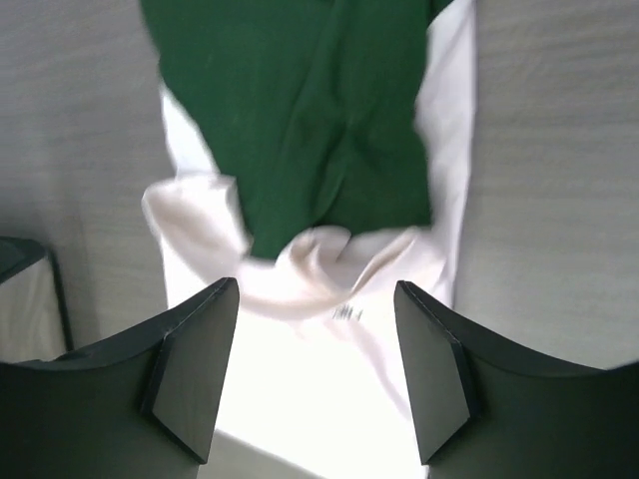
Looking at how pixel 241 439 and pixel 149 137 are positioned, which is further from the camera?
pixel 241 439

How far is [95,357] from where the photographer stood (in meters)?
0.07

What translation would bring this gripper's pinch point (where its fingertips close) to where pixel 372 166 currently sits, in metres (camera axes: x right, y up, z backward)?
(0.035, 0.063, -0.093)

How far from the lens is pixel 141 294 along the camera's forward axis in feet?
1.30

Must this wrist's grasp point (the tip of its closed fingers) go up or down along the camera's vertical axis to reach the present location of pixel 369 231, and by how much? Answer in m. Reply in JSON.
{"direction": "up", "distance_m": 0.023}

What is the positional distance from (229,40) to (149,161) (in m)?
0.14

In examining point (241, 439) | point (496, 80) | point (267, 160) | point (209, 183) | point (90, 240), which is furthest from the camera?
point (90, 240)

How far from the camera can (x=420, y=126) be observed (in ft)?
0.79

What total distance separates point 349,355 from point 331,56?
210 mm

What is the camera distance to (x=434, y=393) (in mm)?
95

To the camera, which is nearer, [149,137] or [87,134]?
[149,137]

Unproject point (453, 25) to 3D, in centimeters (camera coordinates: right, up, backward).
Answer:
(7.5, 12.1, -22.0)

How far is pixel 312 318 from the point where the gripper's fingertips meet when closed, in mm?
134

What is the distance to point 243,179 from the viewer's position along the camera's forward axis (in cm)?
29.6

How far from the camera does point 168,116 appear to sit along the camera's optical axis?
32.4 centimetres

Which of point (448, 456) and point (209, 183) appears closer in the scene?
point (448, 456)

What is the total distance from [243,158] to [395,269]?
14.0 cm

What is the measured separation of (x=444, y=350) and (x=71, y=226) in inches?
17.82

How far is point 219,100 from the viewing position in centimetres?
29.2

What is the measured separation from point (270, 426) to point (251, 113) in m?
0.27

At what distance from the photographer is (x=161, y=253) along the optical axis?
1.209 feet

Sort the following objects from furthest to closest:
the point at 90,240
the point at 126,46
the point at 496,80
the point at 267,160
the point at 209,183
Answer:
the point at 90,240 > the point at 126,46 > the point at 209,183 > the point at 267,160 > the point at 496,80

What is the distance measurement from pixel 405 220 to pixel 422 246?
21mm

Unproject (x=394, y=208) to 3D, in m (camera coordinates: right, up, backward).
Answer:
(0.046, 0.019, -0.242)

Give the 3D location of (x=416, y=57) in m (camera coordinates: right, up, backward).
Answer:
(0.055, 0.104, -0.222)

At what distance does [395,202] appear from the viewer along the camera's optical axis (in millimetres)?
240

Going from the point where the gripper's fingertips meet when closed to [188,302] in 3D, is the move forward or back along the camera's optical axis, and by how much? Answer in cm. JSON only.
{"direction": "back", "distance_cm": 3.9}
